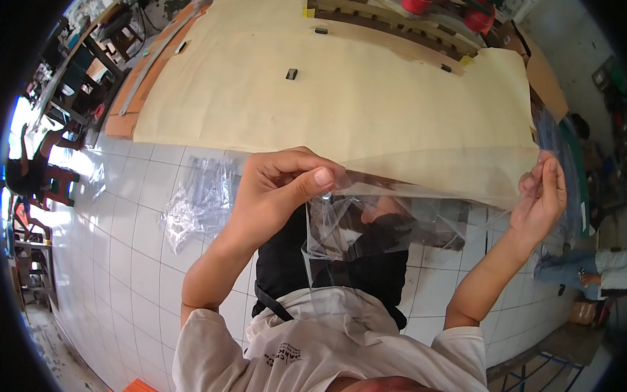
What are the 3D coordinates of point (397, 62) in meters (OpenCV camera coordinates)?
(0.148, -0.247, 0.310)

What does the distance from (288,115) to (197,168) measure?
1.08m

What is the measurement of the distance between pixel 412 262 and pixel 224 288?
3.546 ft

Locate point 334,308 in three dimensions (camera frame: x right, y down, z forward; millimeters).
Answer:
(41, 232, 392)

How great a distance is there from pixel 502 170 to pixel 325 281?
0.45 metres

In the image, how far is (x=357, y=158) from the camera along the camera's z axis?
0.899 ft

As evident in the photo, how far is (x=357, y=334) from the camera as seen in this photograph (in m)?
0.34

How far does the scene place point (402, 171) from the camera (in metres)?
0.27

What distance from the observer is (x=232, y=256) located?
0.21 metres

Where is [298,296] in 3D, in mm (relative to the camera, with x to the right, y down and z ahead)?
(-36, 224, 439)

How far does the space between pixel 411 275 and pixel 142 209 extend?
6.077 feet

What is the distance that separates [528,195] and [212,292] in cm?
45.3

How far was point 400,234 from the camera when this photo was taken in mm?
416

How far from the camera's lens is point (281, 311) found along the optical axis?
0.40 m

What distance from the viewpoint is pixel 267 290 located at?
0.48m

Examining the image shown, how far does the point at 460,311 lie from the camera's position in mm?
285

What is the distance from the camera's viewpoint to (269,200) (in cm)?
17.3
